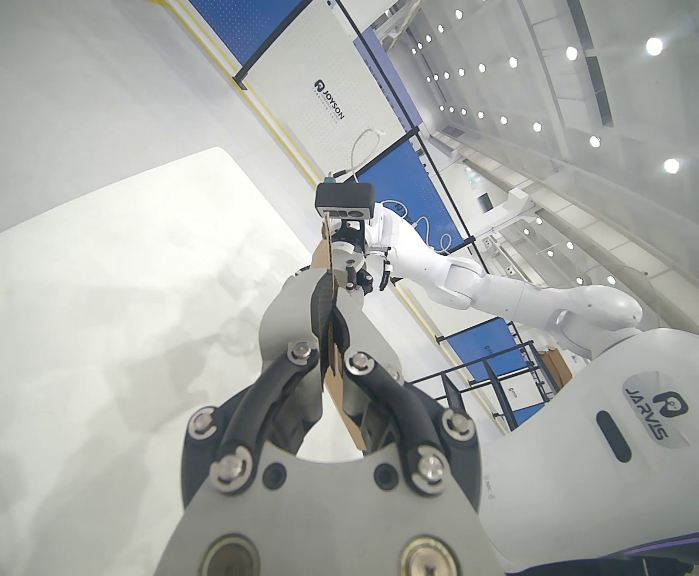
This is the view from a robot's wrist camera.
Query: Point column 283, row 111 from point column 428, row 72, distance? I need it in m. Roughly is fine.
Result: 4.9
Query: Out of point column 120, row 236 and point column 428, row 72, which one is the farther away?
Result: point column 428, row 72
Query: distance camera point column 362, row 288
I need it in m. Roughly is fine.
Result: 0.3
